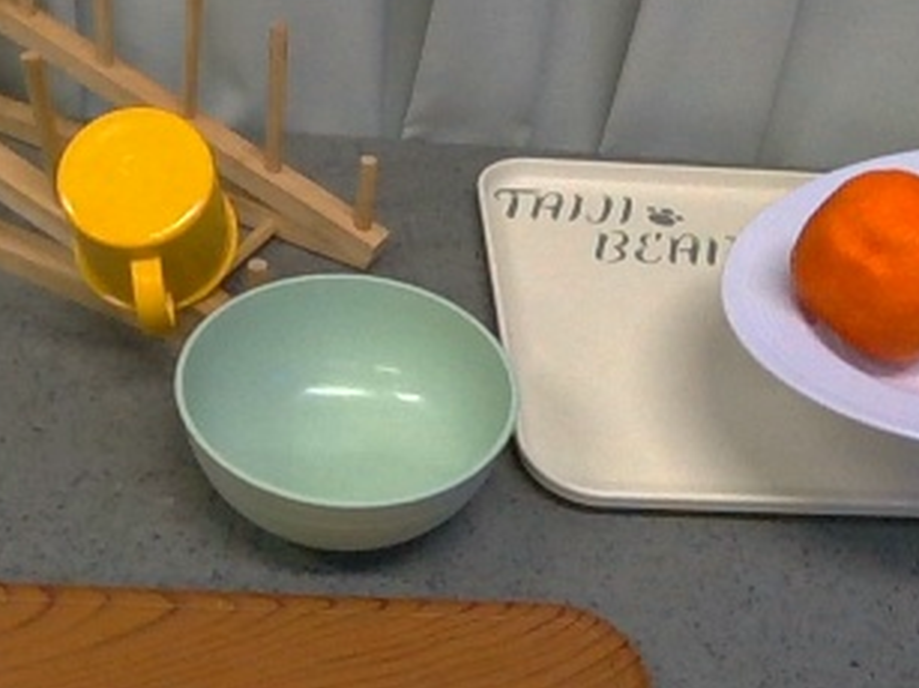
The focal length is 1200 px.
1. To drag the orange at (896, 258) toward the centre of the photo, which way should it be pulled, left or right?
Left.
2. Nudging the orange at (896, 258) so it sits nearer the image's vertical centre line means moving it which way, left or right?
Left.
